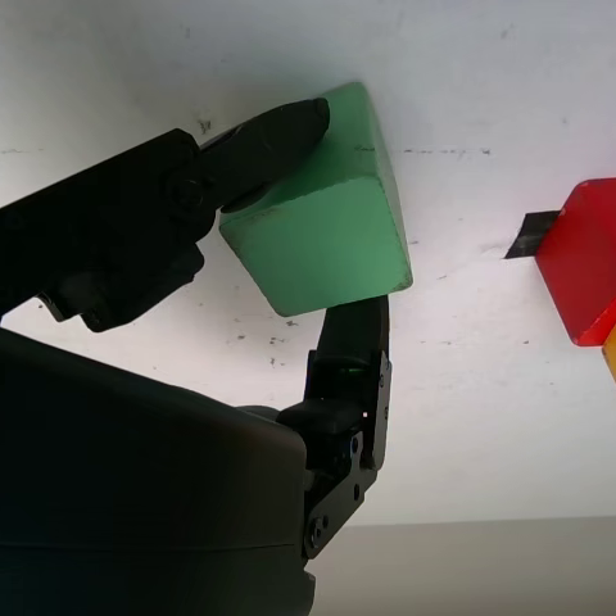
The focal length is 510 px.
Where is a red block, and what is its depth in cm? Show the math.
Location: (601, 250)
Edge pixels: (599, 180), (599, 344)
Size in pixels = 344 − 180 = 164 px
Real size ≈ 6.4 cm
Depth = focal length × real size ÷ size in pixels = 510 × 6.4 ÷ 164 = 19.9 cm
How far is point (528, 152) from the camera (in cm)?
18.2
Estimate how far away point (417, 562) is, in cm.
73.4
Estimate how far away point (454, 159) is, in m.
0.185
